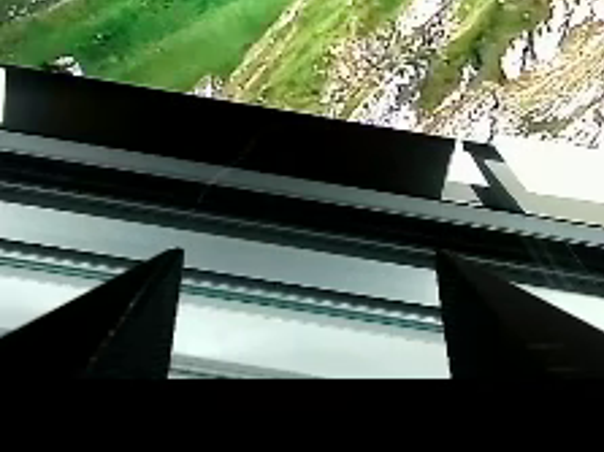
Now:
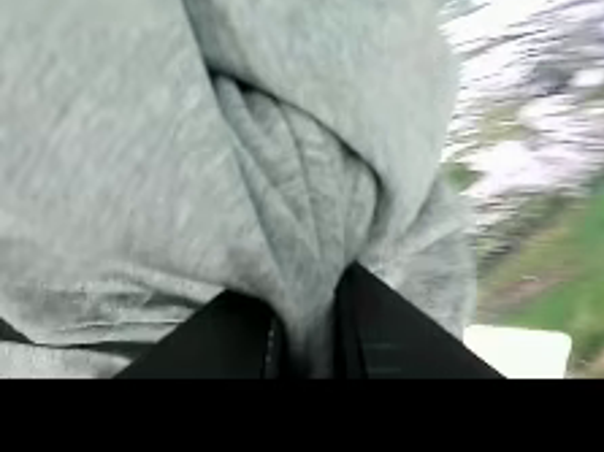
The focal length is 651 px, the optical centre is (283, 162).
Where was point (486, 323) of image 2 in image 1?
out of view
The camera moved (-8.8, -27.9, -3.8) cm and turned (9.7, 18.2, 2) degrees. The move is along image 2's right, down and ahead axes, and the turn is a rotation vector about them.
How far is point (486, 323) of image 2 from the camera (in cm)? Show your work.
Same point in image 1: out of view, so can't triangulate
Estimated depth ≈ 33.8 cm
